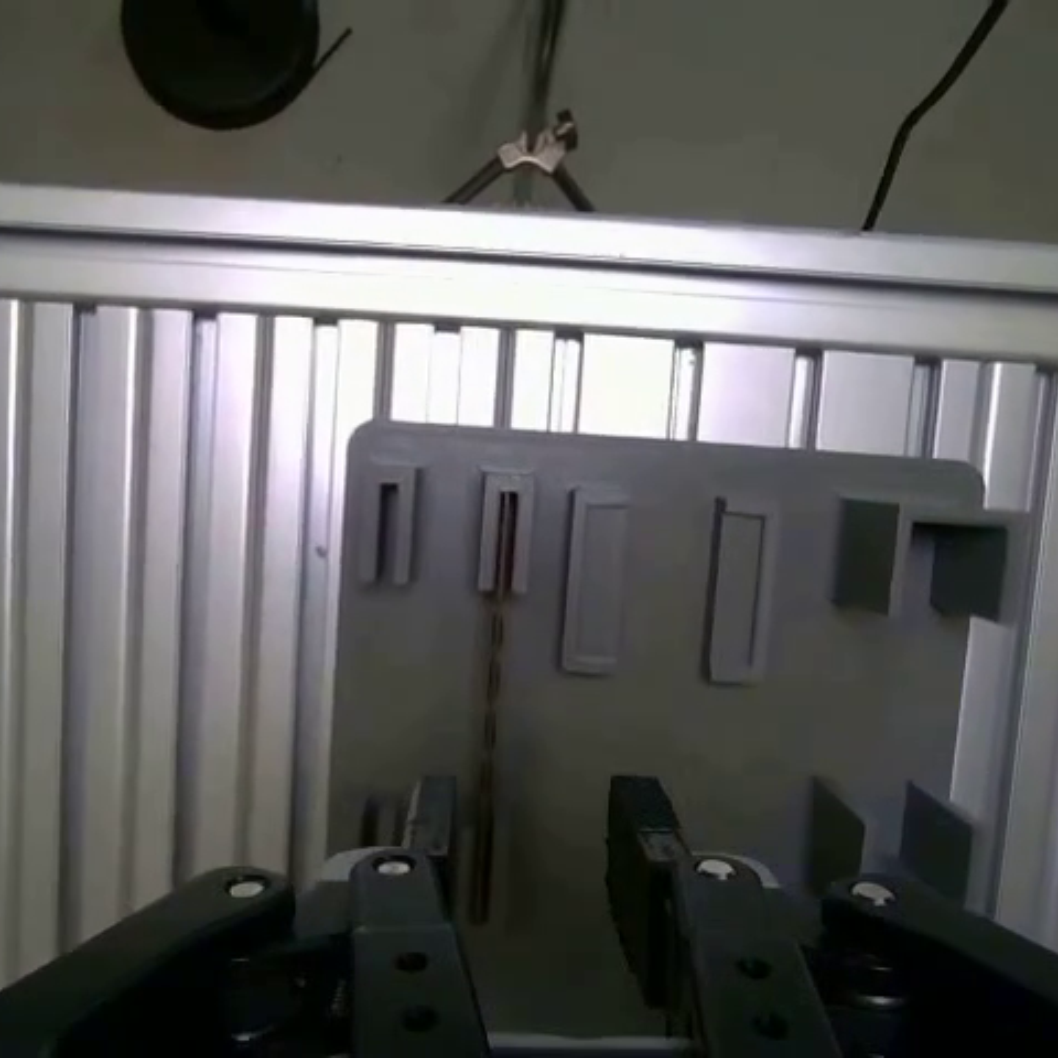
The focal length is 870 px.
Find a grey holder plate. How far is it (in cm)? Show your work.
Position in the image: (737, 627)
Endpoints: (334, 719), (950, 758)
Apparent size = sqrt((950 - 334)^2 + (758 - 719)^2) = 617 px
True size ≈ 20.4 cm
Depth = focal length * true size / apparent size = 870 * 20.4 / 617 = 28.8 cm
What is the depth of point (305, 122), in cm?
104.5
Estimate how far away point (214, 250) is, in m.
0.283
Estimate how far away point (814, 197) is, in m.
1.029
